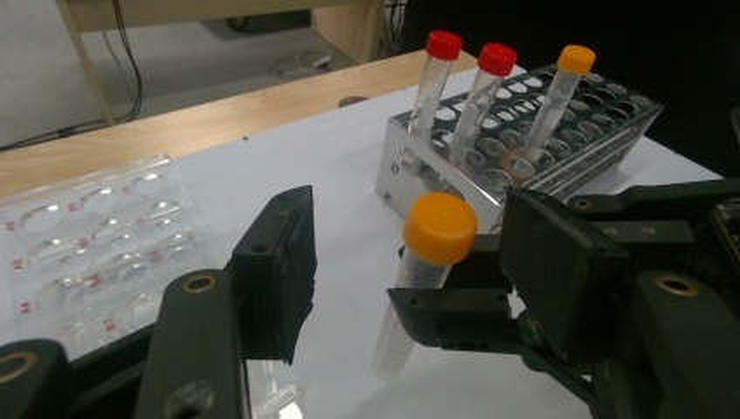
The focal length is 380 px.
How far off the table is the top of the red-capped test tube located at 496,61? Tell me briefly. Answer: The top of the red-capped test tube located at 496,61 is 14 centimeters above the table.
